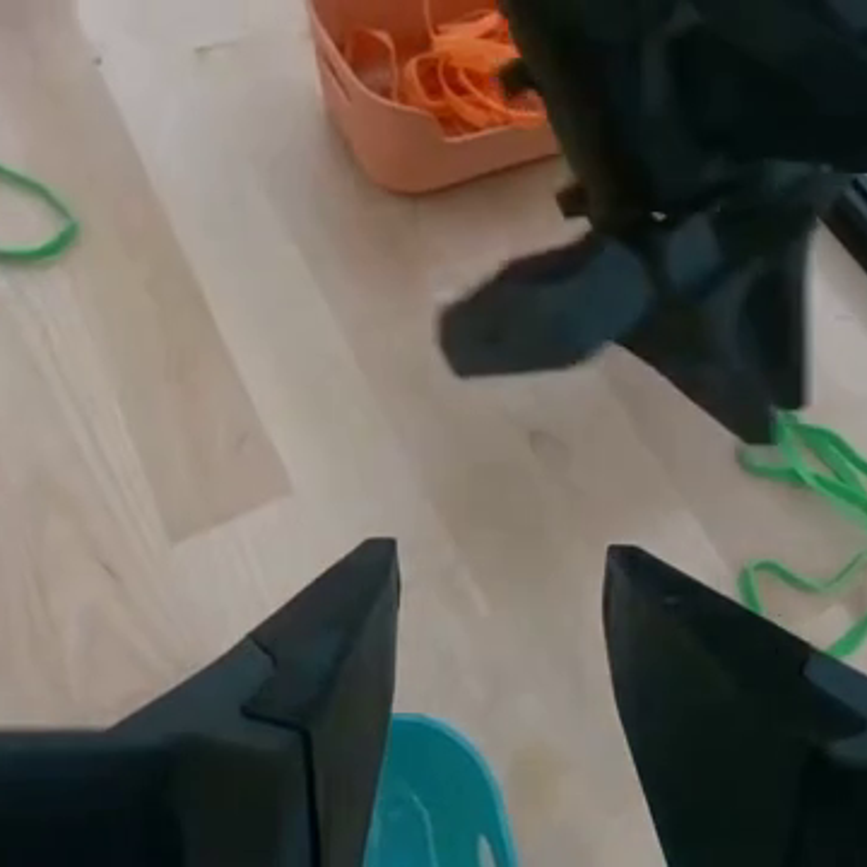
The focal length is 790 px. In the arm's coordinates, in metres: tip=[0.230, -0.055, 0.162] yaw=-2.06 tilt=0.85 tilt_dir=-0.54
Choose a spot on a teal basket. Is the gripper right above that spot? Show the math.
Teal basket: at (439, 810)
Where the gripper would land: (436, 738)
Offset right in the picture ≈ -0.001 m
Offset up in the picture ≈ -0.023 m
Picture right, in the arm's axes = (cos(yaw), sin(yaw)) = (cos(-2.06), sin(-2.06)) = (-0.470, -0.883)
Picture up, in the arm's axes = (-sin(yaw), cos(yaw)) = (0.883, -0.470)
Move = offset right × picture right + offset up × picture up = -0.001 × (-0.470, -0.883) + (-0.023) × (0.883, -0.470) = (-0.020, 0.012) m
Target = tip + move = (0.230, -0.055) + (-0.020, 0.012) = (0.210, -0.043) m
Distance to move = √((-0.020)² + 0.012²) = 0.023 m
Lined up (within 0.02 m)? 0.023 ≥ 0.02, so no
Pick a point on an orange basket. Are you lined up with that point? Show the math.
Orange basket: at (417, 160)
Where the gripper would land: (436, 738)
Offset right in the picture ≈ -0.011 m
Offset up in the picture ≈ 0.234 m
Picture right, in the arm's axes = (cos(yaw), sin(yaw)) = (cos(-2.06), sin(-2.06)) = (-0.470, -0.883)
Picture up, in the arm's axes = (-sin(yaw), cos(yaw)) = (0.883, -0.470)
Move = offset right × picture right + offset up × picture up = -0.011 × (-0.470, -0.883) + 0.234 × (0.883, -0.470) = (0.212, -0.100) m
Target = tip + move = (0.230, -0.055) + (0.212, -0.100) = (0.442, -0.155) m
Distance to move = √(0.212² + (-0.100)²) = 0.234 m
Lined up (within 0.02 m)? 0.234 ≥ 0.02, so no
